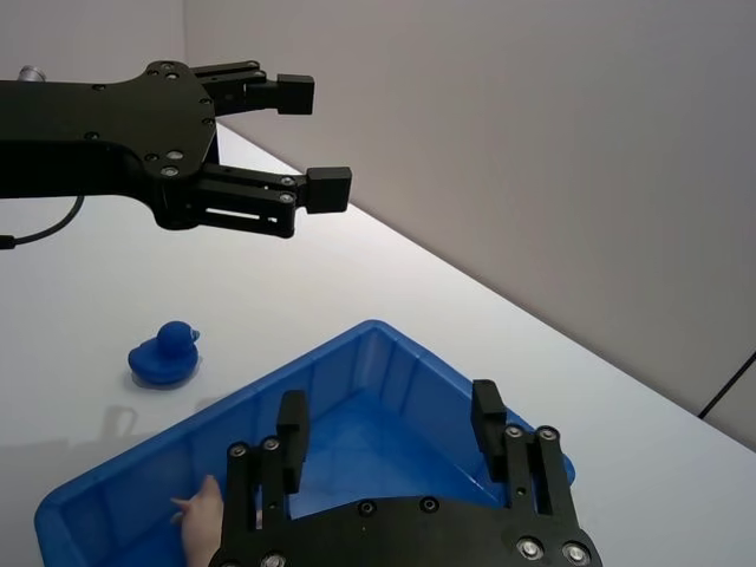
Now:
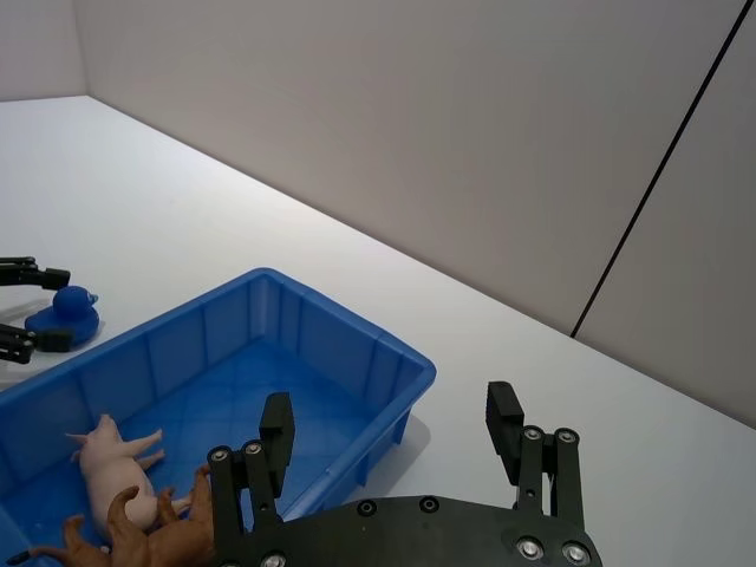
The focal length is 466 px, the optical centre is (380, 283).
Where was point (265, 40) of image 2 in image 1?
[377, 65]
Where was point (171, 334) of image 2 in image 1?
[280, 393]
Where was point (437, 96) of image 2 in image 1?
[567, 139]
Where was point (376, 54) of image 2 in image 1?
[500, 89]
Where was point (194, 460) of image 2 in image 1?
hidden
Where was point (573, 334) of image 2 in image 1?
[701, 415]
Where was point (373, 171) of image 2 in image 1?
[481, 211]
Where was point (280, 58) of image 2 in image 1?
[392, 84]
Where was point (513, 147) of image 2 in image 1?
[652, 203]
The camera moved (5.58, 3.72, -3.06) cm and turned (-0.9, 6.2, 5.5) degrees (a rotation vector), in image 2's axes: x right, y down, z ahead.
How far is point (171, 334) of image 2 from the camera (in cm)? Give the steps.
In image 1: (280, 393)
Lens distortion: small
With the camera's turn undone = (280, 393) rotated by (0.9, -6.2, -5.5) degrees = (237, 400)
Shift in x = 237 - 171 = 66 px
Pixels from centre = 237 - 380 = -143 px
Depth = (focal length * move right - pixels from centre * move ahead) / shift = (466 * 5.58 - (-143) * (-3.06)) / 66 = (2600.28 - 437.58) / 66 = 2162.7 / 66 = 32.8 cm
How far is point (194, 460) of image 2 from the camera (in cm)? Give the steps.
In image 1: hidden, so can't triangulate
Depth by eye ~ 30.4 cm
